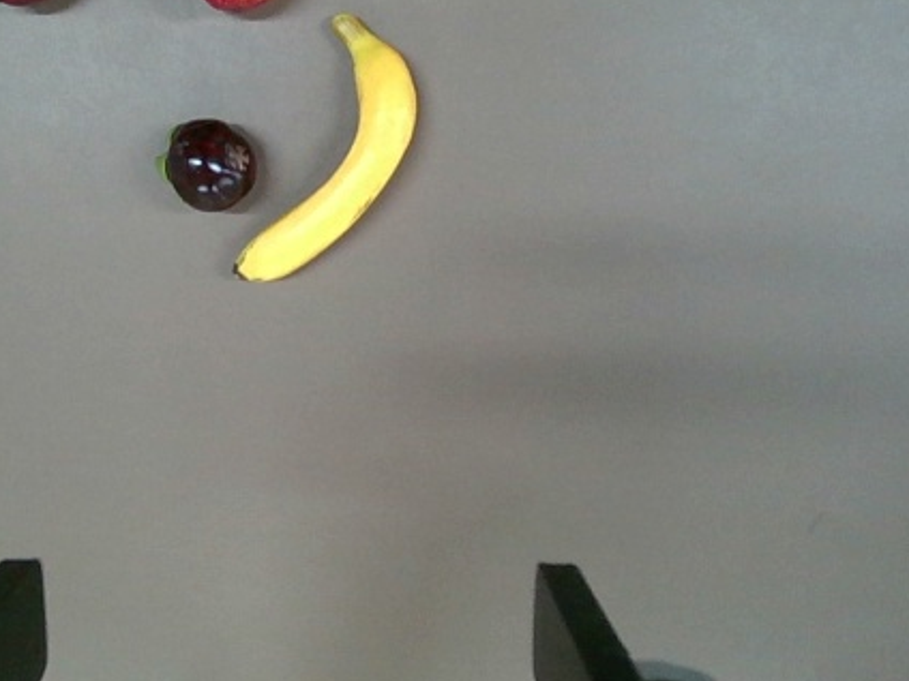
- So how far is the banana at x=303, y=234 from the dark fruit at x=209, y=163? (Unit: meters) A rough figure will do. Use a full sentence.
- A straight line from the banana at x=303, y=234 to the dark fruit at x=209, y=163 would be 0.08 m long.
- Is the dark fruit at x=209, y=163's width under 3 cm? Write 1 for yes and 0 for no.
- 0
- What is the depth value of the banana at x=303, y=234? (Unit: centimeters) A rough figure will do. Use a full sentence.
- The distance from the camera to the banana at x=303, y=234 is 56 cm.
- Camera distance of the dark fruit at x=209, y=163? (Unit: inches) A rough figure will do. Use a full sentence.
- The z-distance from the camera to the dark fruit at x=209, y=163 is 21 in.
